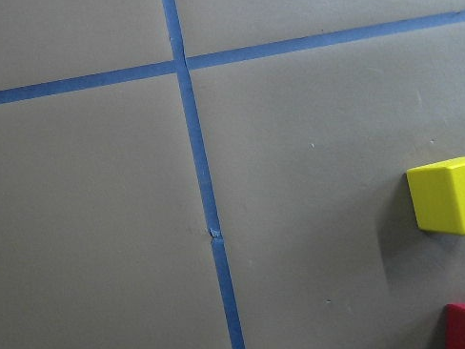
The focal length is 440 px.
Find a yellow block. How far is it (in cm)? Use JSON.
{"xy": [442, 186], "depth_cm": 31.7}
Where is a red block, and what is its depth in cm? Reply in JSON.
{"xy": [459, 313], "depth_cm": 34.3}
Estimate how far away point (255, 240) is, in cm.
34.4
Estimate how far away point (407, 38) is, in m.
0.36
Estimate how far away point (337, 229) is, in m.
0.35
